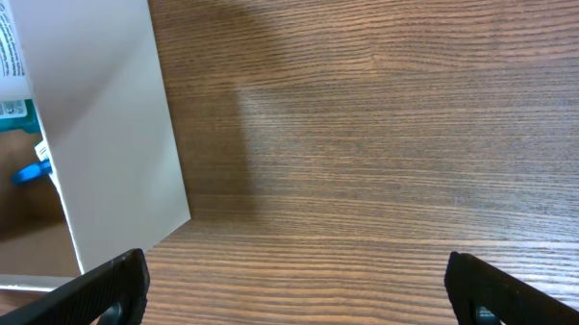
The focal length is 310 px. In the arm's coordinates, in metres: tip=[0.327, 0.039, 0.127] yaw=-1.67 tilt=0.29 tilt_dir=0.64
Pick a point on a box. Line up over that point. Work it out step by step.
Box: pixel (80, 17)
Where the gripper would land: (342, 158)
Gap right in the image ≈ -0.146 m
Gap up in the image ≈ 0.089 m
Image right, in the arm's axes = (cos(yaw), sin(yaw)) = (cos(-1.67), sin(-1.67)) = (-0.099, -0.995)
Image up, in the arm's axes = (-sin(yaw), cos(yaw)) = (0.995, -0.099)
Move = gap right × image right + gap up × image up = -0.146 × (-0.099, -0.995) + 0.089 × (0.995, -0.099) = (0.103, 0.136) m
New position = tip + move = (0.327, 0.039) + (0.103, 0.136) = (0.430, 0.175) m
Distance to move = √(0.103² + 0.136²) = 0.171 m
Lined up before moving (within 0.02 m)? 0.171 ≥ 0.02, so no
